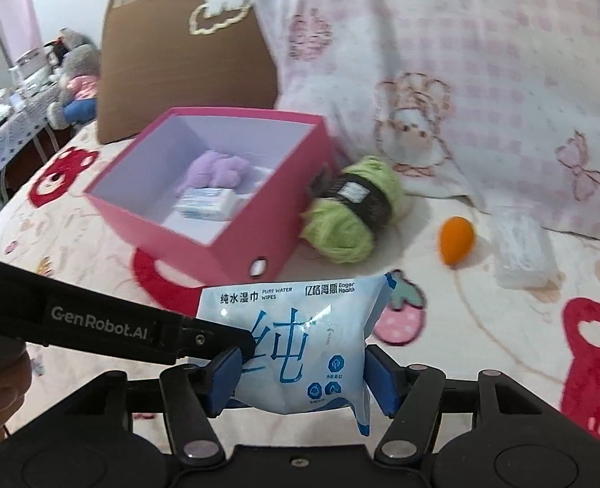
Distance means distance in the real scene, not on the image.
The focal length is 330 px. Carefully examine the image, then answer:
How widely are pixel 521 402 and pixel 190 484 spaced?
3.21 inches

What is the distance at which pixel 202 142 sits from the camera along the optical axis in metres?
0.456

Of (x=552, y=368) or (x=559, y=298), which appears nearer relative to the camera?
(x=552, y=368)

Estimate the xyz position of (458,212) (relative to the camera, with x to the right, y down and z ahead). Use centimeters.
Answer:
(16.3, -3.5, 32.0)

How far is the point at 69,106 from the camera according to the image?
86.6 centimetres

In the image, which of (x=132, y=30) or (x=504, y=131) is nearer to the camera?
(x=504, y=131)

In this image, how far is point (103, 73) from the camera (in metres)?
0.584

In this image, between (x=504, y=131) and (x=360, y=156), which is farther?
(x=360, y=156)

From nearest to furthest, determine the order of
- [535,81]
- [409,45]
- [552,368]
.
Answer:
1. [552,368]
2. [535,81]
3. [409,45]

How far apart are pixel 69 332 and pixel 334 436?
19.5 cm

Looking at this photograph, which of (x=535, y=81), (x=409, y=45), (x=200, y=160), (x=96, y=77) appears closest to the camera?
(x=535, y=81)

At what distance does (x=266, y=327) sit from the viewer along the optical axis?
13.7 cm

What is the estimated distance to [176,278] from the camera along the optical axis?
35.1 cm

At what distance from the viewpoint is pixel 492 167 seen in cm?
28.7

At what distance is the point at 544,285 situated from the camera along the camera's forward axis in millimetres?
245

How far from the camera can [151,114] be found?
1.839ft

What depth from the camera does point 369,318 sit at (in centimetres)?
14.4

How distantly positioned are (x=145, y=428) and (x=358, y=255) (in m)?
0.244

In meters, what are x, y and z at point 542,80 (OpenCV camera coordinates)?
(0.228, -0.164, 0.231)

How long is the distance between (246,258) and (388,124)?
19.4 cm

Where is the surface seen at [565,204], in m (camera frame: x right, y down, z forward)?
(0.260, -0.047, 0.255)

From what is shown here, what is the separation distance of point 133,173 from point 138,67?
28.9 centimetres

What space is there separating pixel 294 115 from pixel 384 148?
99 mm
